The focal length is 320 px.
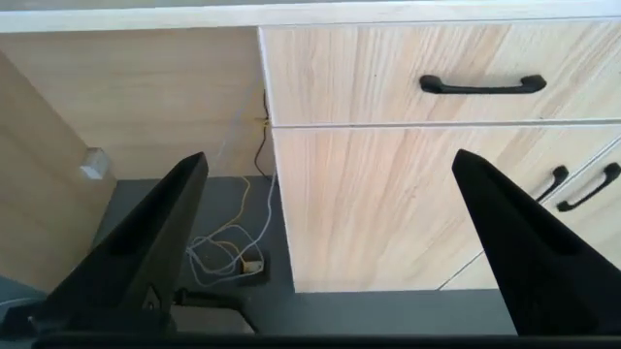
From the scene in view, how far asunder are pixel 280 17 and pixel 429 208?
48.0cm

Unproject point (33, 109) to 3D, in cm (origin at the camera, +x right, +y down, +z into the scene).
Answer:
(-81.4, -19.3, 93.4)

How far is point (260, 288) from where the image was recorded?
106.0 centimetres

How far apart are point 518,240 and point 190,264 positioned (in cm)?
117.7

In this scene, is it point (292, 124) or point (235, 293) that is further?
point (235, 293)

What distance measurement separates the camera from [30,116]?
926 millimetres

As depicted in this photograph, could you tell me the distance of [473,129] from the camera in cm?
43.3

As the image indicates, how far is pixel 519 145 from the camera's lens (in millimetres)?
470

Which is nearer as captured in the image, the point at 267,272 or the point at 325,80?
the point at 325,80

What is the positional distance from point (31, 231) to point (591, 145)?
1.33 meters

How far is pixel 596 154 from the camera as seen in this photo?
484mm

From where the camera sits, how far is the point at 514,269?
88 millimetres

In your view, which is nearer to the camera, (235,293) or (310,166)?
(310,166)

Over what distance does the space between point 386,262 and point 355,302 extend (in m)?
0.26

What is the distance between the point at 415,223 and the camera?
668mm

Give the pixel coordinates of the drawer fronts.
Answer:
(438, 166)

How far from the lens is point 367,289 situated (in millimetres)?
1040

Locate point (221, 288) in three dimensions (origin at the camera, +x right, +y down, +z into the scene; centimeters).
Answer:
(-29.7, 38.4, 107.2)
